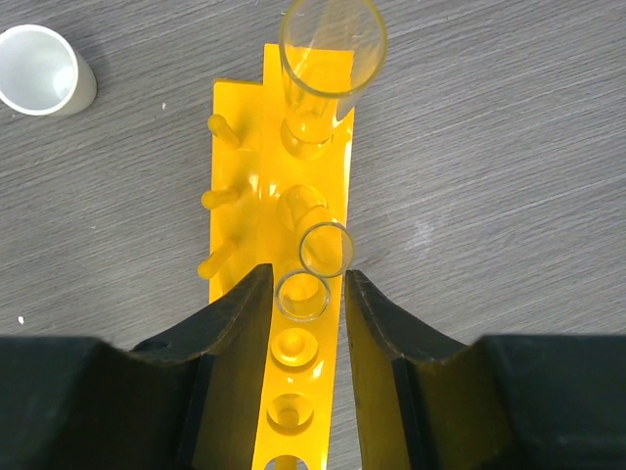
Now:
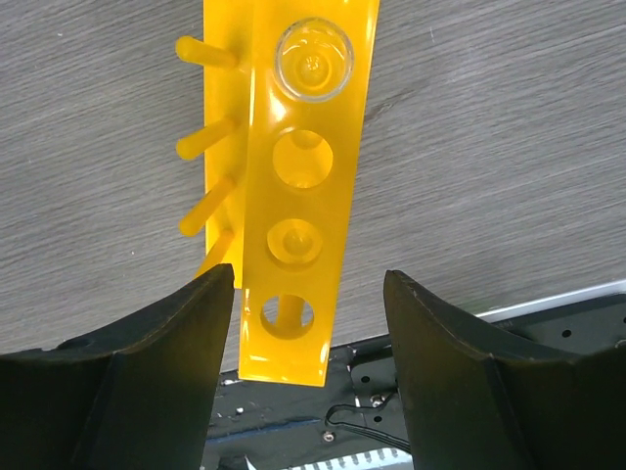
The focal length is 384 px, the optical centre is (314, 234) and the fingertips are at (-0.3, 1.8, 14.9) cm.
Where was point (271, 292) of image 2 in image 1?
[271, 454]
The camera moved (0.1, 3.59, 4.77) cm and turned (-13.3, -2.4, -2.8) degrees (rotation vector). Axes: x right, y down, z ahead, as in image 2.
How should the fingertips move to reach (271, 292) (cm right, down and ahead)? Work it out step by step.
Same point in image 1: (271, 454)
Lens distortion: small
Without the rotation = (271, 454) rotated by (13.3, 2.4, 2.8) degrees = (283, 346)
Disparity in y = 346 - 292 = 54 px
Pixels from centre = 346 - 234 = 112 px
Depth = (focal length * move down - pixels from centre * move ahead) / disparity = (384 * 3.59 - 112 * 4.77) / 54 = (1378.56 - 534.24) / 54 = 844.32 / 54 = 15.6 cm
Right of the camera = (x - centre x) * depth / focal length = (271 - 314) * 15.6 / 384 = -1.7 cm
Down from the camera = (y - centre y) * depth / focal length = (292 - 234) * 15.6 / 384 = 2.4 cm
From the fingertips = (right, down, depth) - fingertips = (-1.7, 2.4, 15.6) - (-0.3, 1.8, 14.9) = (-1.4, 0.6, 0.7) cm
Between the fingers? yes
